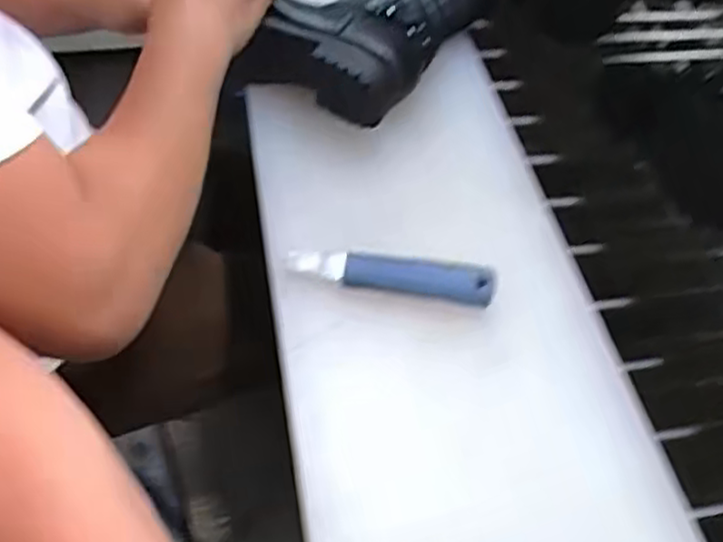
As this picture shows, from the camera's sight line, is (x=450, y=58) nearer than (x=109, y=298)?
No

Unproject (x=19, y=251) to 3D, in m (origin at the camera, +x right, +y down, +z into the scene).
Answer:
(-0.178, -0.011, 0.383)

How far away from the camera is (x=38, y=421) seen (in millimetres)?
331

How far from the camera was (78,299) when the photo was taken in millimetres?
397

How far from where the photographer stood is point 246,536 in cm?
111.3

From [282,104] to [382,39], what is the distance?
11.2cm

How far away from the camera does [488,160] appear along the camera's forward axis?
692mm

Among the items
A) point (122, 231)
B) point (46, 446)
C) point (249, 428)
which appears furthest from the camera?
point (249, 428)

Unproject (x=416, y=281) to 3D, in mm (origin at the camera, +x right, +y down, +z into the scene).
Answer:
(42, 8, 539)

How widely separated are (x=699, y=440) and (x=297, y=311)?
0.332 m

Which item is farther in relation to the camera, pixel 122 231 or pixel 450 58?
pixel 450 58

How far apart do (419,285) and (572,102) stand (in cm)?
46.9

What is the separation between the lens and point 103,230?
1.268 ft

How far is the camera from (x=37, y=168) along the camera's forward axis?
380 millimetres

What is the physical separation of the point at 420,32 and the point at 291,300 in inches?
12.69

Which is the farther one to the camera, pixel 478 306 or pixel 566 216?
pixel 566 216

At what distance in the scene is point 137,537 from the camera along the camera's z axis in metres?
0.330

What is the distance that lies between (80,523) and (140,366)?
320 mm

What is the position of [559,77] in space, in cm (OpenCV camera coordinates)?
(24.5, -23.9, 87.5)

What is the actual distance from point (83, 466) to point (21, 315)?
118mm

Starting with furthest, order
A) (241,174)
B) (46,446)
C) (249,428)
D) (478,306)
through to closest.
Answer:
(249,428), (241,174), (478,306), (46,446)

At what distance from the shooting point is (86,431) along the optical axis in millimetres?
342

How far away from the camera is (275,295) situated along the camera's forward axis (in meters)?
0.549
